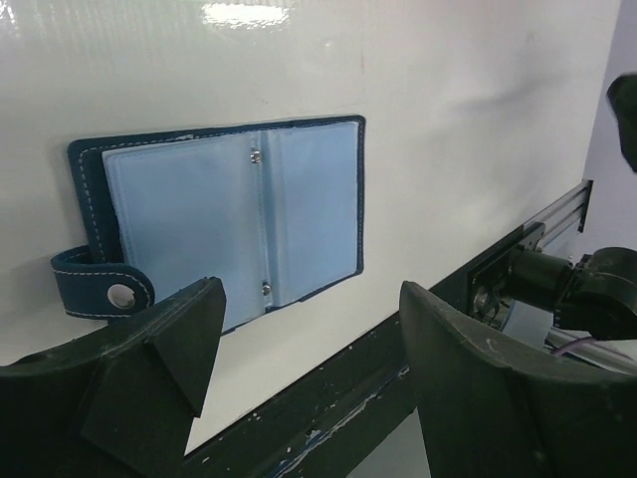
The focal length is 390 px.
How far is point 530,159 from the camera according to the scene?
442 mm

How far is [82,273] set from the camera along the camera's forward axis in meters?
0.129

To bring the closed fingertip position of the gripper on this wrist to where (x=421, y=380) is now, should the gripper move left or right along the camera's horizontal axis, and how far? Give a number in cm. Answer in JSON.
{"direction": "right", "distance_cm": 3.3}

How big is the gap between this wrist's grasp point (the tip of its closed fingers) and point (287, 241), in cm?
6.4

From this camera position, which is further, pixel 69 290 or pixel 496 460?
pixel 69 290

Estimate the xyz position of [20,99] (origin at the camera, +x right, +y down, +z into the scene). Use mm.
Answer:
(-98, -46, 124)

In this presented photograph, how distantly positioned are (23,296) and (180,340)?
0.255ft

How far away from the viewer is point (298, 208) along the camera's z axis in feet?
0.685

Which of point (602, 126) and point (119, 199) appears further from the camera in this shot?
point (602, 126)

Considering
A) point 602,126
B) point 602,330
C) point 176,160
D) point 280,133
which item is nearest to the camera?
point 176,160

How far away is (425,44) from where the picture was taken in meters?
0.257

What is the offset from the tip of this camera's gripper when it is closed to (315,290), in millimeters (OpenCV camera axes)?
(0, 12, 85)

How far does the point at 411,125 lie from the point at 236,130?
0.139 meters

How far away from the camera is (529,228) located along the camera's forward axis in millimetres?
501

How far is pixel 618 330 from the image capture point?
36.1 centimetres

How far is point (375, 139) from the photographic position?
0.813ft

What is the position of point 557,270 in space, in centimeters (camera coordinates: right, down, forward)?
(25.4, 3.0, 41.8)

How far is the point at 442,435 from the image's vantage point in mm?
94

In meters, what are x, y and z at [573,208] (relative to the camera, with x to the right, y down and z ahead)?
(0.403, -0.055, 0.620)

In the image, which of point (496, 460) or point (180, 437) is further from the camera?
point (180, 437)

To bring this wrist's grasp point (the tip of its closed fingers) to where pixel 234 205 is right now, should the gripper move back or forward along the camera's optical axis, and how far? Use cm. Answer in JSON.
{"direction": "forward", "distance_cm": 3.2}

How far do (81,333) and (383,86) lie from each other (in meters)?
0.208

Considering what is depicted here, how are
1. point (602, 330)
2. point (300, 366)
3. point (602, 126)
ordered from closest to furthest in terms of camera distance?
point (300, 366), point (602, 330), point (602, 126)

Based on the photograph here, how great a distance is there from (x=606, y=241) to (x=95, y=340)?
30.54 inches

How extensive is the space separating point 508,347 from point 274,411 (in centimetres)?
20.4

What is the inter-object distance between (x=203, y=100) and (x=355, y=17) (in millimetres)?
103

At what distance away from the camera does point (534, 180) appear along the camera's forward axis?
1.535 ft
